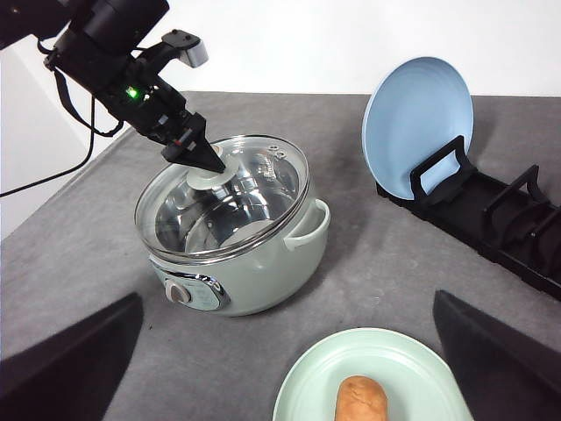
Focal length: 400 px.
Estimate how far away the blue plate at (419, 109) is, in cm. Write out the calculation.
Real span: about 19.3 cm
Edges: (368, 165), (464, 81)
Span in pixels = sqrt((464 - 368)^2 + (165 - 81)^2) = 128 px
Distance = focal length * real span / span in pixels = 400 * 19.3 / 128 = 60.3 cm
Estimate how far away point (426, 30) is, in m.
0.729
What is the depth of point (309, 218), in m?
0.491
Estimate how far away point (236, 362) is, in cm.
50.0
